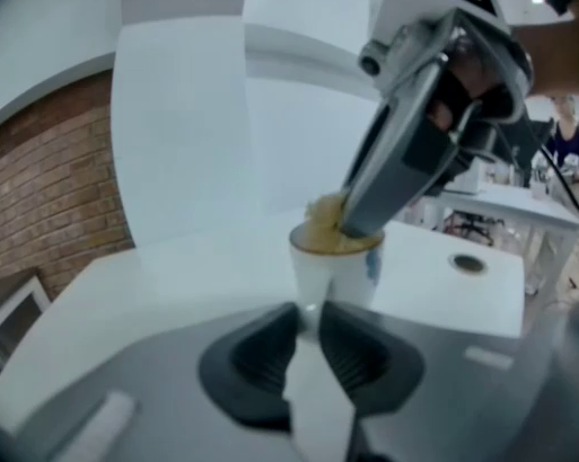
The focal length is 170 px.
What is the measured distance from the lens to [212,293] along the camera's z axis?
0.220 m

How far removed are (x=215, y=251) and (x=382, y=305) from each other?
12.25 inches

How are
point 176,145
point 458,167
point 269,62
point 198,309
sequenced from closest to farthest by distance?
point 458,167 < point 198,309 < point 176,145 < point 269,62

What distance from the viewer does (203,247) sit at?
1.203 ft

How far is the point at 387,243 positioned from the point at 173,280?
14.69 inches

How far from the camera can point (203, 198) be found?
46.1 centimetres

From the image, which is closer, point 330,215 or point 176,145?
point 330,215

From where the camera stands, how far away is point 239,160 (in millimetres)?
473

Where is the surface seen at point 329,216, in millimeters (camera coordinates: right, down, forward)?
(22, -8, 94)

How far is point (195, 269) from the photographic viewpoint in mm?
281

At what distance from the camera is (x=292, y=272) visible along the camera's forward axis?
24.8 cm

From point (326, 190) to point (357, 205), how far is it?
78.8 cm

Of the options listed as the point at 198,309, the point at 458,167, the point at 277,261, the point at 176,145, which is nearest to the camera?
the point at 458,167

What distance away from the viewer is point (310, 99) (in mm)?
655

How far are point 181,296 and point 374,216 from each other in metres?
0.259

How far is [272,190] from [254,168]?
8.37 inches

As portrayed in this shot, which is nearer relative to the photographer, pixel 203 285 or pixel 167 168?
pixel 203 285

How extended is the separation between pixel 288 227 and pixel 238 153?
0.268 m

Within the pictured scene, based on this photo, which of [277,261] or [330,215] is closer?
[330,215]

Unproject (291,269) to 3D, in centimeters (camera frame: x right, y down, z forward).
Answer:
(0.3, 5.8, 25.2)

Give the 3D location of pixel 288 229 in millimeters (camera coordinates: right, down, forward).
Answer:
(-3, -4, 408)

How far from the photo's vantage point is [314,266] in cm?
9.3

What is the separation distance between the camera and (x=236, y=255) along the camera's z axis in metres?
0.316
